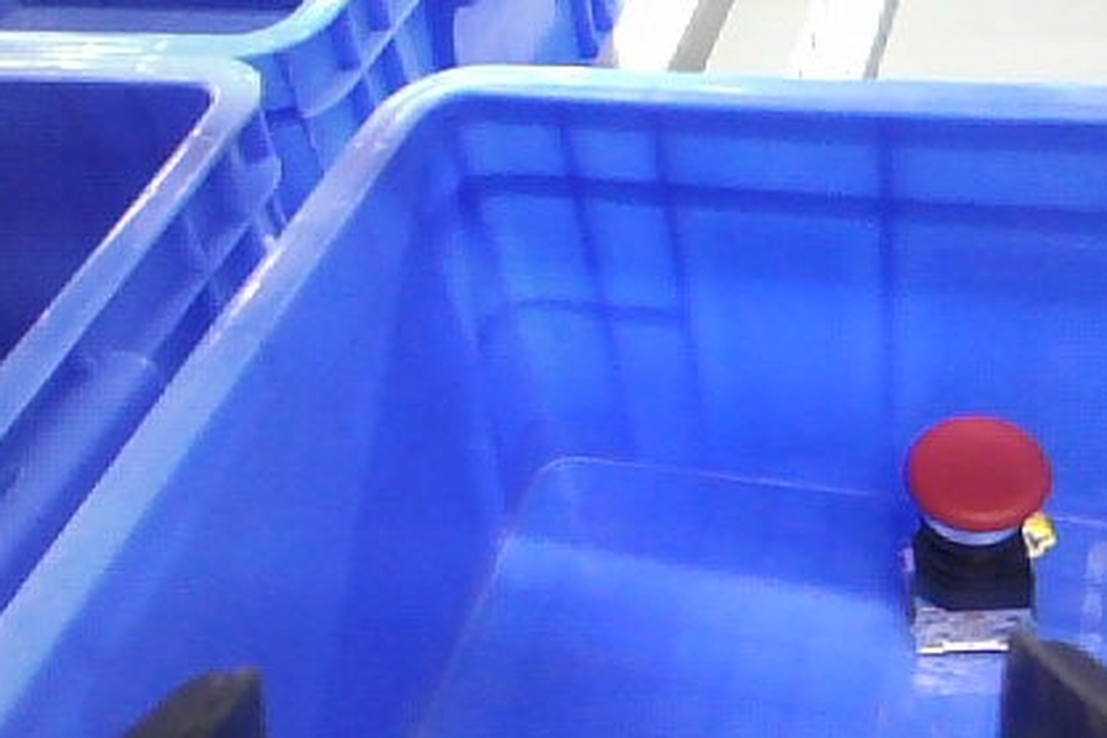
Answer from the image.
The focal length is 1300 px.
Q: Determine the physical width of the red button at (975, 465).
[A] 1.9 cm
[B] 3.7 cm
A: B
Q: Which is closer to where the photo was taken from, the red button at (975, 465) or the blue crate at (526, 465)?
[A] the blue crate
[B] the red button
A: B
